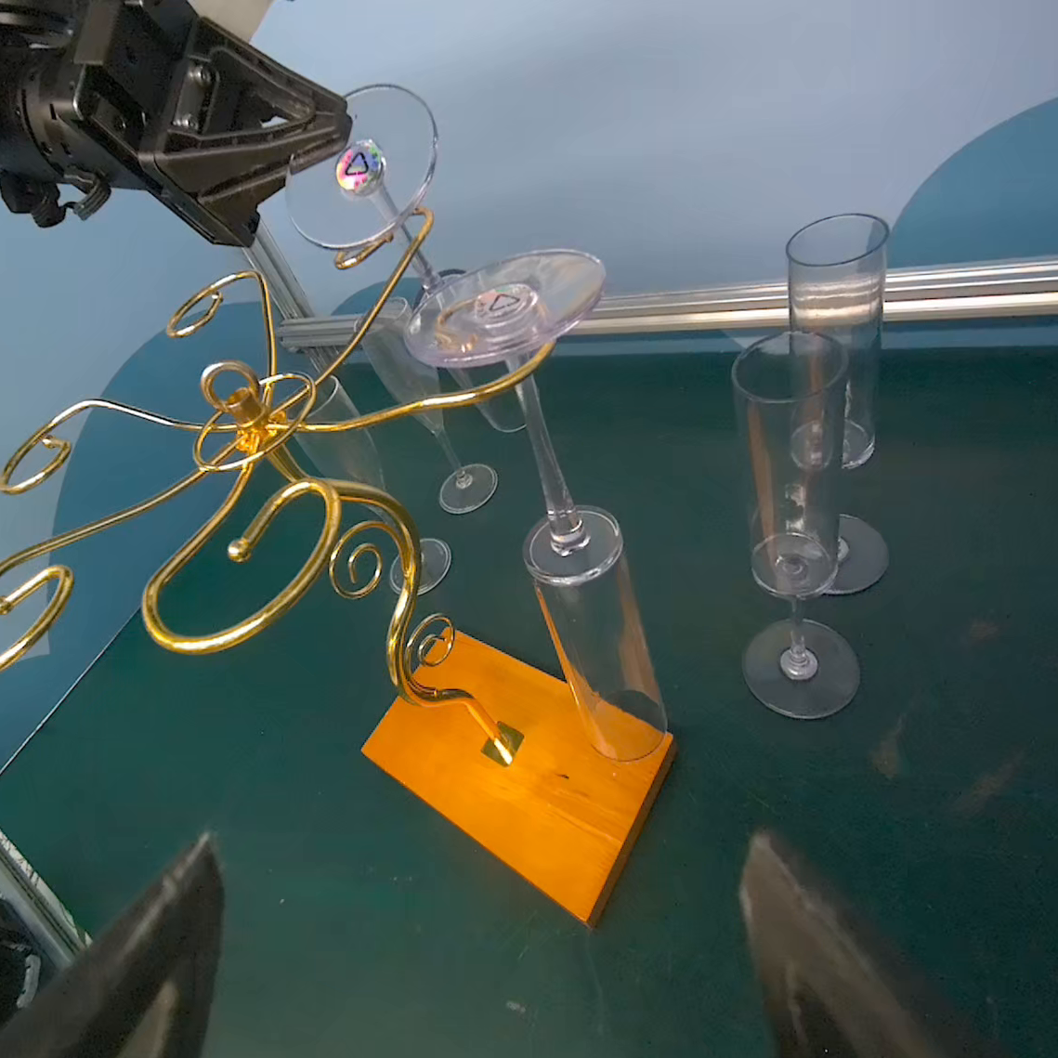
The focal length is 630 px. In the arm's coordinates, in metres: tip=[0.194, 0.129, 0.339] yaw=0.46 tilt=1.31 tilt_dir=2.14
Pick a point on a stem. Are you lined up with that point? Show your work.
Stem: at (560, 508)
Where the gripper would land, going straight down: below the picture
Offset right in the picture ≈ 0.010 m
Offset up in the picture ≈ 0.161 m
Picture right, in the arm's axes = (cos(yaw), sin(yaw)) = (cos(0.46), sin(0.46)) = (0.896, 0.444)
Picture up, in the arm's axes = (-sin(yaw), cos(yaw)) = (-0.444, 0.896)
Move = offset right × picture right + offset up × picture up = 0.010 × (0.896, 0.444) + 0.161 × (-0.444, 0.896) = (-0.063, 0.149) m
New position = tip + move = (0.194, 0.129) + (-0.063, 0.149) = (0.131, 0.278) m
Distance to move = √((-0.063)² + 0.149²) = 0.162 m
Lined up (within 0.02 m)? 0.162 ≥ 0.02, so no
